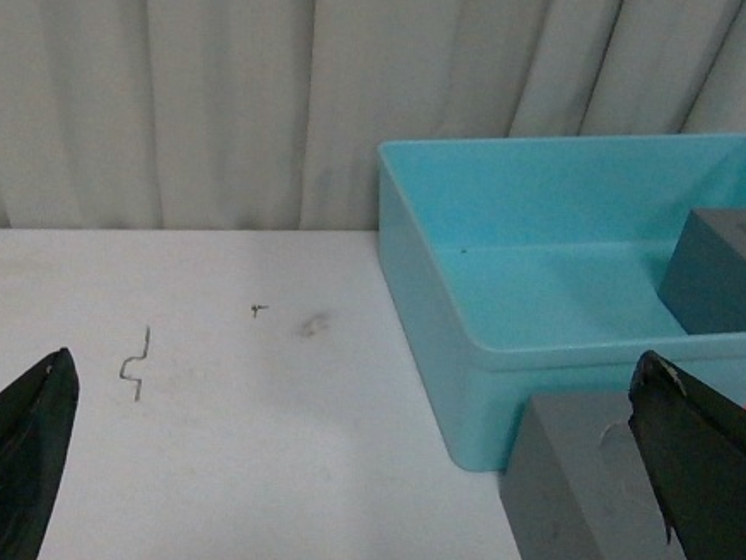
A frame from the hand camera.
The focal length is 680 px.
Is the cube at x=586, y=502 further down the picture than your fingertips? yes
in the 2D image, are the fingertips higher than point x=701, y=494 yes
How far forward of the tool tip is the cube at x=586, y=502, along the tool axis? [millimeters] ~109 mm
